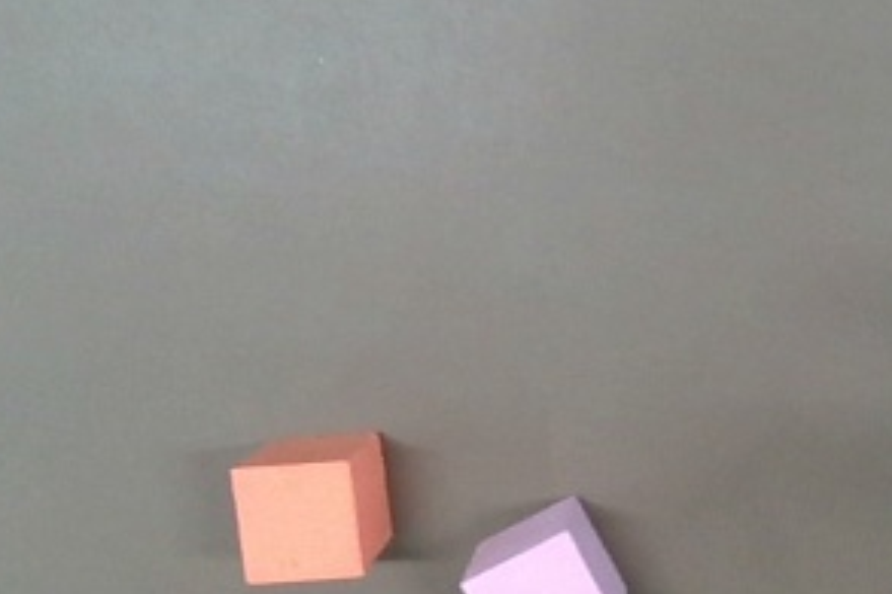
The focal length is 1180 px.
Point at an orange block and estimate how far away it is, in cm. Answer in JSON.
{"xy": [309, 495], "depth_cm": 58.1}
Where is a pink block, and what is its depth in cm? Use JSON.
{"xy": [540, 583], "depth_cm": 57.8}
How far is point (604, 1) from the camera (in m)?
0.605
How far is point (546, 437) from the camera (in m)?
0.633
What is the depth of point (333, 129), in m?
0.619
